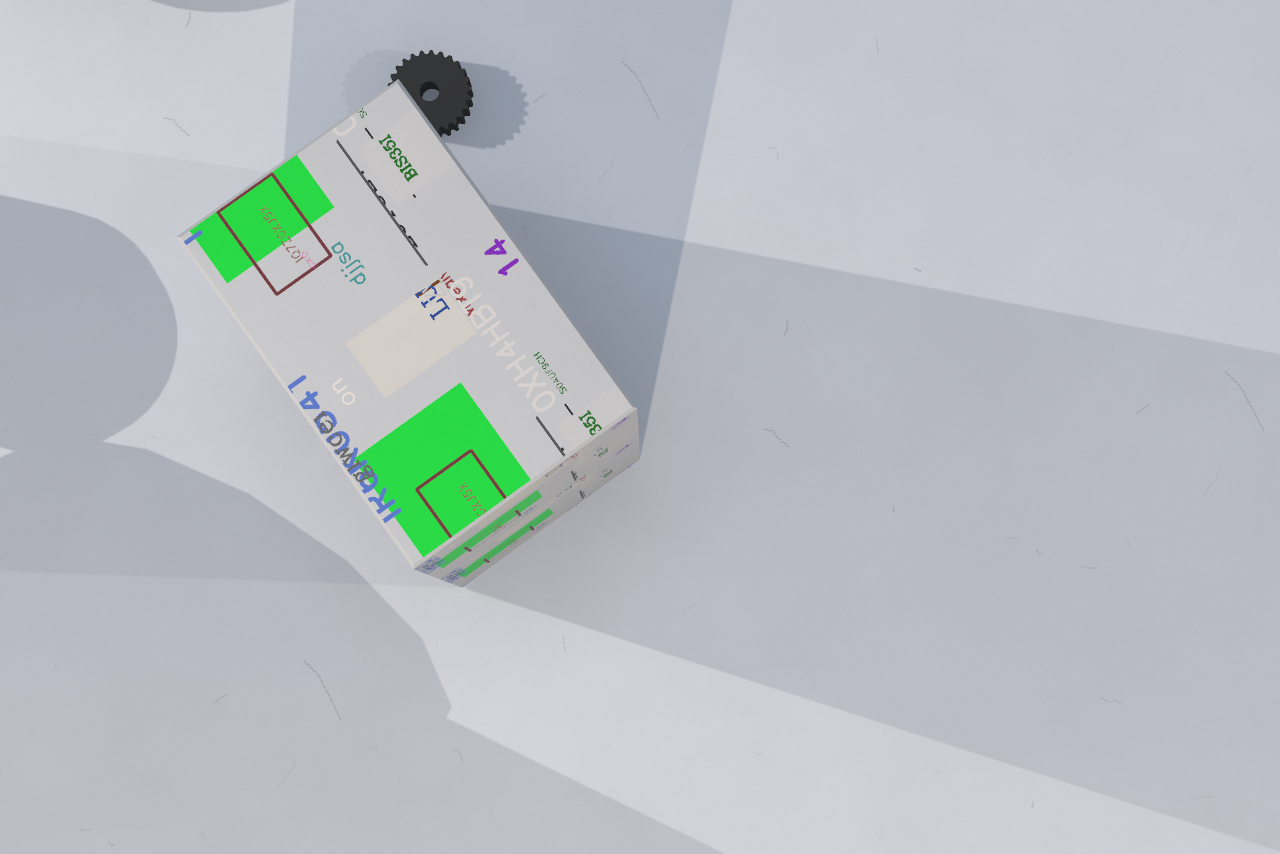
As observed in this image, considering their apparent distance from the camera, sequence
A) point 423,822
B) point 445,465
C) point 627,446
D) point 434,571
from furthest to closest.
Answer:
point 423,822 > point 627,446 > point 434,571 > point 445,465

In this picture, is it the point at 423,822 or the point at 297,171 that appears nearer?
the point at 297,171

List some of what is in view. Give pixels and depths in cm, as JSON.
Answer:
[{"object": "gear", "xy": [440, 80], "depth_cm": 77.2}]

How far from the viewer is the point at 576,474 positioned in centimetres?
67.3

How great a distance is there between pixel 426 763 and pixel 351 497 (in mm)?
76

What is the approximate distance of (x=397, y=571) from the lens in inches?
30.35

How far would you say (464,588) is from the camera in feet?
2.527

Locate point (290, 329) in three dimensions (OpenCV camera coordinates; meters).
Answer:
(-0.077, -0.022, 0.616)

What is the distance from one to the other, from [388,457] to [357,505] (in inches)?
6.33

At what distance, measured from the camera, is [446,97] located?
0.772 metres

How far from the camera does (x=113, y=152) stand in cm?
78.1

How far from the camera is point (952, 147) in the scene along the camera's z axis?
0.780 m

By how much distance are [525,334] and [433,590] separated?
6.72 inches

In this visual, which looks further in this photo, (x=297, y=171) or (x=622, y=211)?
(x=622, y=211)

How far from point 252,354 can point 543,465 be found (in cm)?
18.6

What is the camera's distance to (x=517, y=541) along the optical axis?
748 mm

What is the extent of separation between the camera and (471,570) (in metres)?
0.734

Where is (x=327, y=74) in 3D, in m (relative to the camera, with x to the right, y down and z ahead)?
(-0.088, -0.099, 0.783)
